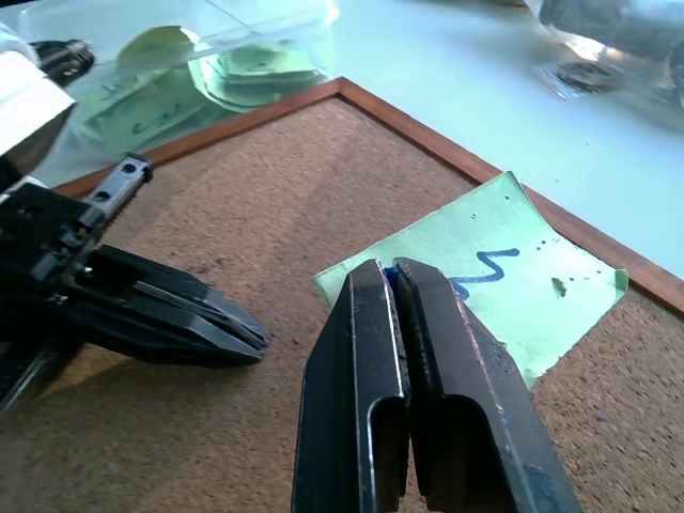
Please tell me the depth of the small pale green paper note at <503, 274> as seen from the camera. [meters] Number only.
0.173
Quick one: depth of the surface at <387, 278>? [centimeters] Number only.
8.7
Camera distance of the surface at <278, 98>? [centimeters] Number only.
31.4
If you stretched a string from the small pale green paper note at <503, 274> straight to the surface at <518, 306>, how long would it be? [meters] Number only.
0.015
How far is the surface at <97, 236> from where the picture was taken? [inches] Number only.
6.1
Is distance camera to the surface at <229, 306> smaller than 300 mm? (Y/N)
Y.
